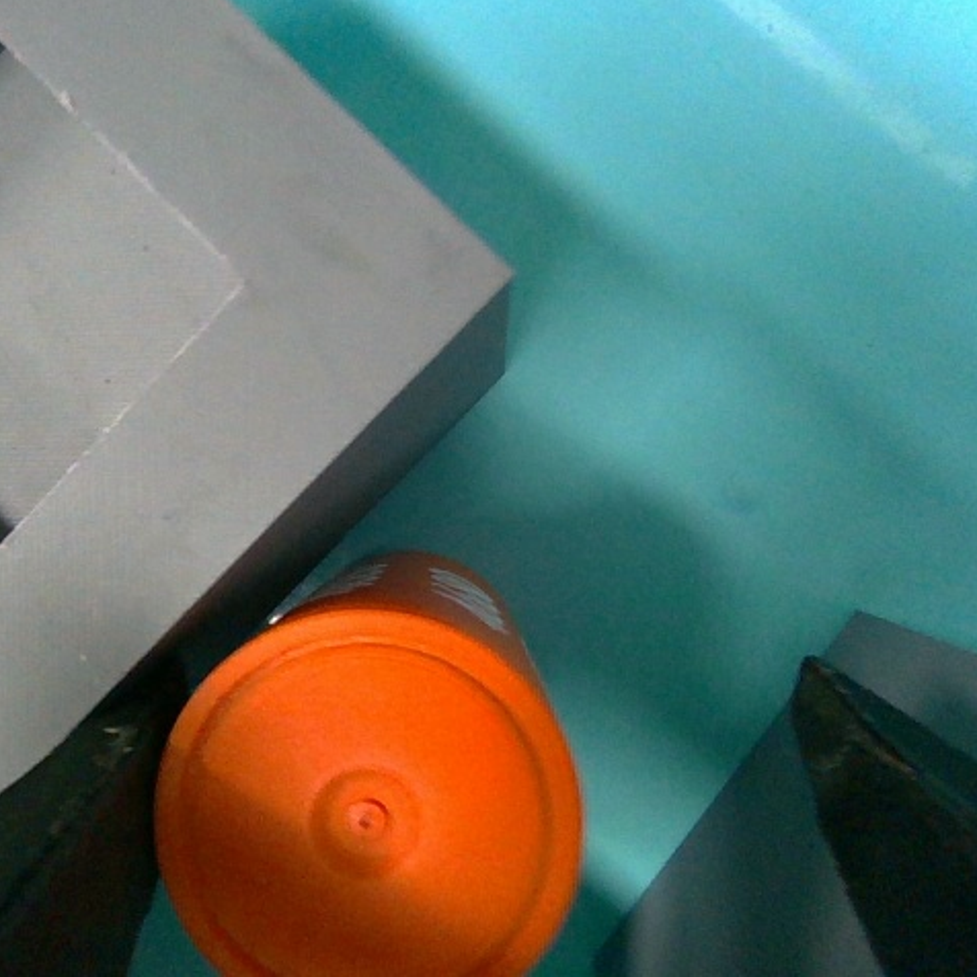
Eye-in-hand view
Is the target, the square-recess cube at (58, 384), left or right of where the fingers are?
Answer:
left
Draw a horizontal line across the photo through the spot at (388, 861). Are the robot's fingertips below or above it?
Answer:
above
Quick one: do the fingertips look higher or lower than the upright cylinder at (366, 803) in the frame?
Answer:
higher
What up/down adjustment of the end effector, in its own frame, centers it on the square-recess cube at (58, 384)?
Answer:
3.2 centimeters up
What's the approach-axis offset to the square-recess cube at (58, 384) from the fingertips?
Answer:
1.6 centimeters
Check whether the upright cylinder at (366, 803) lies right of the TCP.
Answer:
nope
